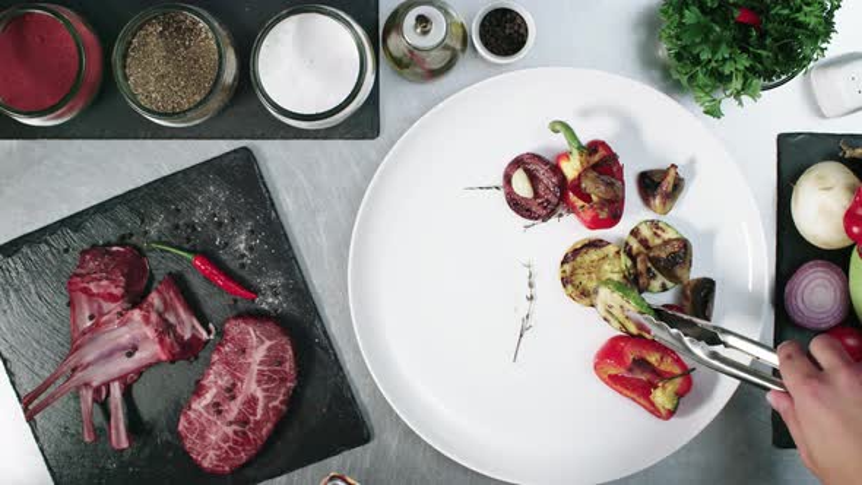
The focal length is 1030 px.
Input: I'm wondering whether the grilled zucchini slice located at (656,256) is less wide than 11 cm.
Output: yes
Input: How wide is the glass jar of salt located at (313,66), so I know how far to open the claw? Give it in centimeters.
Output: around 9.6 cm
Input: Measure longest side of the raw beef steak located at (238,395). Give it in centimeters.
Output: around 13.2 cm
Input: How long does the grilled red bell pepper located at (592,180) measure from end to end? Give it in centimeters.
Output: around 8.9 cm
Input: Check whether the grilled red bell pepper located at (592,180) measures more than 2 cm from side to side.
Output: yes
